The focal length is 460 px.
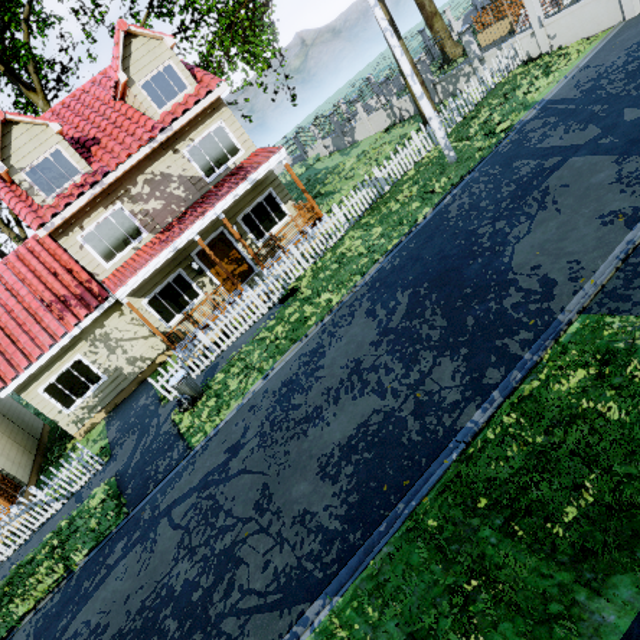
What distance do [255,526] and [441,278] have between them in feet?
21.7

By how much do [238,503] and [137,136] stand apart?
46.7 ft

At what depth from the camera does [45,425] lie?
23.5 meters

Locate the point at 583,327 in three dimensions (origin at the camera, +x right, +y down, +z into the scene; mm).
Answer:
(3896, 147, 6748)

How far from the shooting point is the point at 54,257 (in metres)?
19.1

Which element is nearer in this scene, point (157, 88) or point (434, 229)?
point (434, 229)

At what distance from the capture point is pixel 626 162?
964 centimetres

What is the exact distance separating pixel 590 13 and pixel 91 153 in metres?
18.6

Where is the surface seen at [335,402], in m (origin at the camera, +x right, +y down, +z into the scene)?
(0.31, 1.73, 9.28)

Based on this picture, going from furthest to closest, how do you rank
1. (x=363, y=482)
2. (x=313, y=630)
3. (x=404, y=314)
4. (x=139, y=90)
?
(x=139, y=90) → (x=404, y=314) → (x=363, y=482) → (x=313, y=630)

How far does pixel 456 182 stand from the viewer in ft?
48.2

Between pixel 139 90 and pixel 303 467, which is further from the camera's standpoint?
pixel 139 90

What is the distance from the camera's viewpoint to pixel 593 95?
44.2ft

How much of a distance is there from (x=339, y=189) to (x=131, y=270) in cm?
1146

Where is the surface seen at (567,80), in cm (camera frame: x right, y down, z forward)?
(815, -776, 1601)

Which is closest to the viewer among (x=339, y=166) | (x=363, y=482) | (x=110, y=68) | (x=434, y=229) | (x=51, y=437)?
(x=363, y=482)

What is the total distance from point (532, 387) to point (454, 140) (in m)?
14.2

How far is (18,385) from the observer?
1715cm

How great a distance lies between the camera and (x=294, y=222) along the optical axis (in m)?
18.5

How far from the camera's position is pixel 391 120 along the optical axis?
2934 centimetres

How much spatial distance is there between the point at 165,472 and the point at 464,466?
28.0 feet

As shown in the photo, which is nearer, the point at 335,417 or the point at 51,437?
the point at 335,417

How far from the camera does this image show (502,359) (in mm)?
7283
